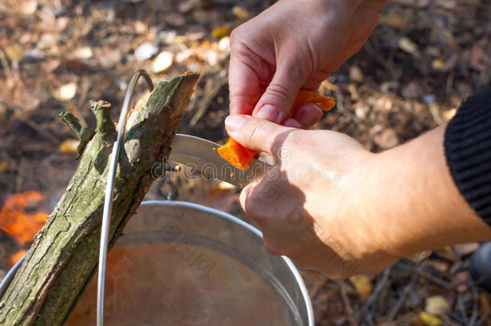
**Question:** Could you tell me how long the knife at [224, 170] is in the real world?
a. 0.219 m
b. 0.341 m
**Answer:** a. 0.219 m

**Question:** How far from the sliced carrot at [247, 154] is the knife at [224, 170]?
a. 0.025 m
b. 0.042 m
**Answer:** a. 0.025 m

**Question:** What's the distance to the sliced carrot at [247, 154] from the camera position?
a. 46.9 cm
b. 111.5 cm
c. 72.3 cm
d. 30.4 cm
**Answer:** a. 46.9 cm

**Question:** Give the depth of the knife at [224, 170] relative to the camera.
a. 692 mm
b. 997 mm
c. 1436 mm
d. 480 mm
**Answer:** d. 480 mm

